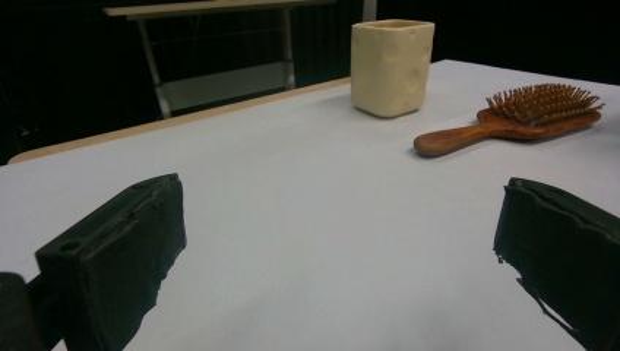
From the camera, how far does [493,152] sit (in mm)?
327

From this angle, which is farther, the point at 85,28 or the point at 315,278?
the point at 85,28

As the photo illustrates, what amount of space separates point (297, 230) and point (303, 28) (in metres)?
2.149

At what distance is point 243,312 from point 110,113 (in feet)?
5.804

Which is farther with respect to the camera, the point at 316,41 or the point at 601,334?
the point at 316,41

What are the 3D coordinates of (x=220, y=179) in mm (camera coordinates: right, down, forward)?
(-87, 3, 307)

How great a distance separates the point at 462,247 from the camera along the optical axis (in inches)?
8.41

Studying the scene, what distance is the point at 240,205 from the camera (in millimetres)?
267

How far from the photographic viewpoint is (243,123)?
17.09 inches

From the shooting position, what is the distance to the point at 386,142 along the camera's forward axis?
0.359 metres

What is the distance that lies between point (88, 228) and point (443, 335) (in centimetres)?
16.6

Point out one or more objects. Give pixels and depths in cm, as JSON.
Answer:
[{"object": "cup", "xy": [392, 66], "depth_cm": 37.8}, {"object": "brush", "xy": [512, 122], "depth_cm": 35.5}]

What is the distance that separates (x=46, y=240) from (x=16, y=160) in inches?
10.47

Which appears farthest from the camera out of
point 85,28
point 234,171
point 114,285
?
point 85,28

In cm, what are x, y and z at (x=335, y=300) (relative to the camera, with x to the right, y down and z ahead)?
(1.5, 7.2, 18.2)

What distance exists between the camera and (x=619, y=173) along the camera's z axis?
11.16 inches

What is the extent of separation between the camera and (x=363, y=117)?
0.431 meters

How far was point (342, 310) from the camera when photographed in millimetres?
176
